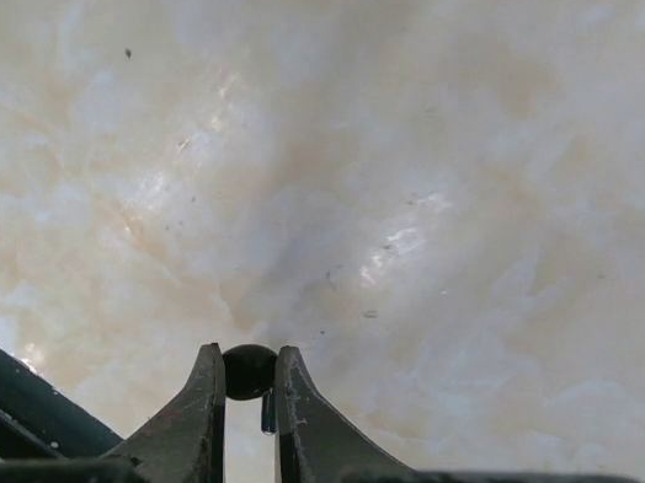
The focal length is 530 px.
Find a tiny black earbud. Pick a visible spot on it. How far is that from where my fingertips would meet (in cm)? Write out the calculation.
Where the fingertips would meet: pixel (256, 356), depth ≈ 14.9 cm
Tiny black earbud: pixel (249, 368), depth ≈ 14.3 cm
Forward = object depth − fingertip depth = 14.3 − 14.9 = -0.6 cm
Right of the fingertips ≈ -0.2 cm
Down from the fingertips ≈ 0.2 cm
Distance = √(forward² + right² + down²) = √((-0.6)² + (-0.2)² + 0.2²) = 0.7 cm
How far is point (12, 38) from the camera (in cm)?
14.6
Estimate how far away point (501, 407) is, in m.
0.18
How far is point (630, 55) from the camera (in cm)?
13.9
